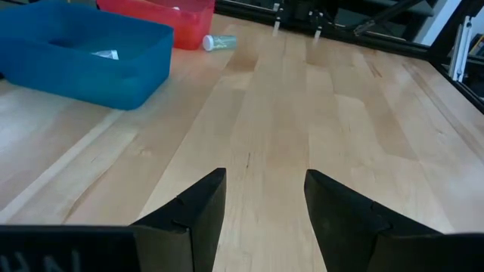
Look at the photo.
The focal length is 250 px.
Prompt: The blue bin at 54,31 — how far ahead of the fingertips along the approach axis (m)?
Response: About 0.280m.

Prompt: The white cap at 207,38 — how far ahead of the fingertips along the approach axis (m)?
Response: About 0.382m.

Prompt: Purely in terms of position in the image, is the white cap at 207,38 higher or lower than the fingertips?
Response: Higher.

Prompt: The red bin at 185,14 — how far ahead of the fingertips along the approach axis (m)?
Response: About 0.357m.

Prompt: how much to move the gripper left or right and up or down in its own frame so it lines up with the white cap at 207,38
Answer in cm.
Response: 7.8cm left / 7.5cm up.

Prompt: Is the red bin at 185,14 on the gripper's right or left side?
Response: Left.

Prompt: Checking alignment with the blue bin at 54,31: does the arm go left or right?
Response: Left.

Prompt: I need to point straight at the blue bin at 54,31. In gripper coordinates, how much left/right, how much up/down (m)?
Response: 0.282m left / 0.082m up.

